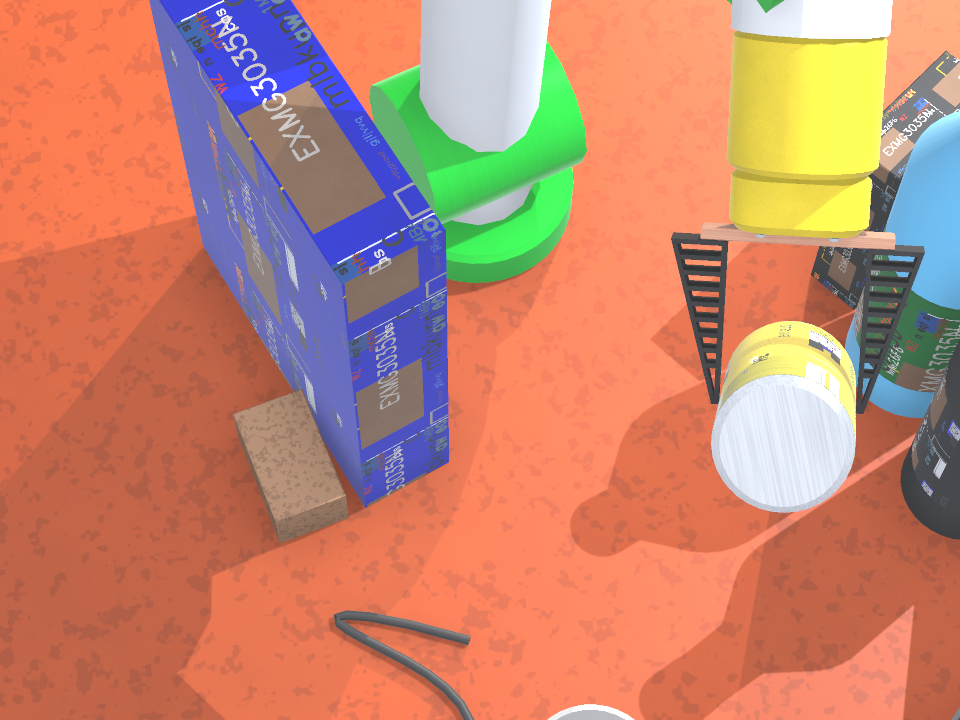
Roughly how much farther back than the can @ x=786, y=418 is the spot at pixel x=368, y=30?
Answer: 0.53 metres.
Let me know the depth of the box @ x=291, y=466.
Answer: 1.39 metres.
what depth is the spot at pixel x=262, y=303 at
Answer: 1.40 metres.
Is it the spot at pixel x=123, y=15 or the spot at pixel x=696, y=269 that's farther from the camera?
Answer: The spot at pixel x=123, y=15.
